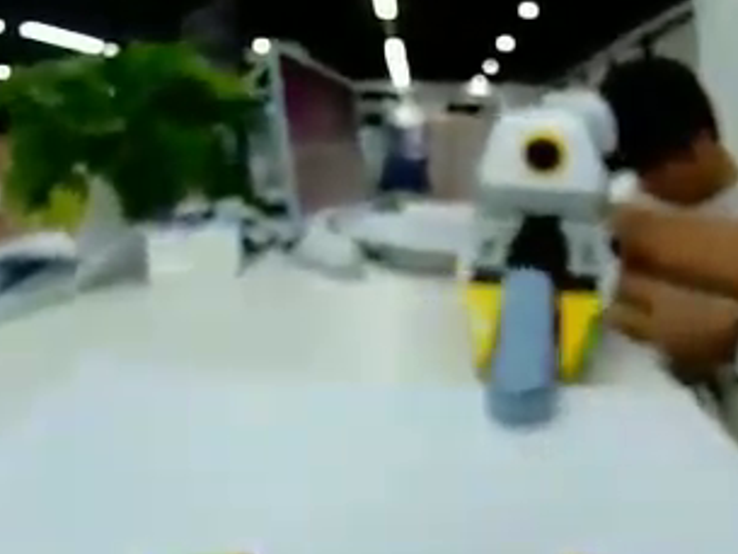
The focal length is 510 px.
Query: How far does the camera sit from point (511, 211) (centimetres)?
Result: 32.5 cm.
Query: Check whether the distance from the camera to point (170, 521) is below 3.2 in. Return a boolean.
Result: False
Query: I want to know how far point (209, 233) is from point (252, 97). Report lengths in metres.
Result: 0.192 m.
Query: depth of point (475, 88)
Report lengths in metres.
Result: 6.250 m.
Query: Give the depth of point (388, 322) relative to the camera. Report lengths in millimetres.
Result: 346 mm.
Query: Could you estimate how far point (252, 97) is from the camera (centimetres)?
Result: 59.1 cm.
